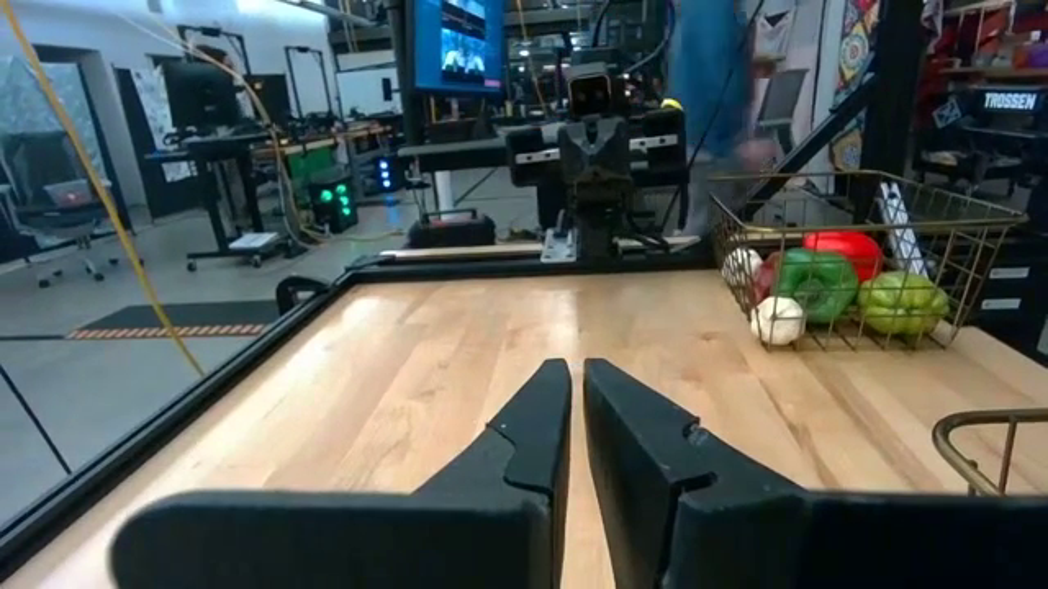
Query: camera to the green pepper at (816,280) distance pls
(in cm)
Result: 51.5 cm
Query: Is the green pepper at (816,280) more than 4 cm wide, edge to edge? (yes/no)
Result: Yes
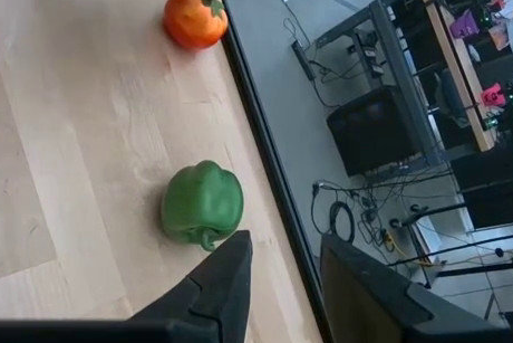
Query: camera to the green pepper at (202,203) distance pls
(in cm)
Result: 33.8 cm
